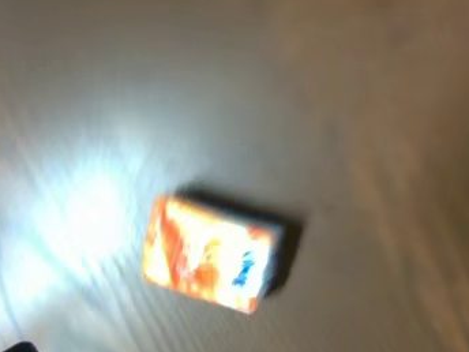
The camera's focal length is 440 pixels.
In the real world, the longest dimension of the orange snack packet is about 7.5 centimeters.
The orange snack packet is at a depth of 25.4 centimeters.
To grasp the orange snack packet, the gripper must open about 5.2 centimeters.
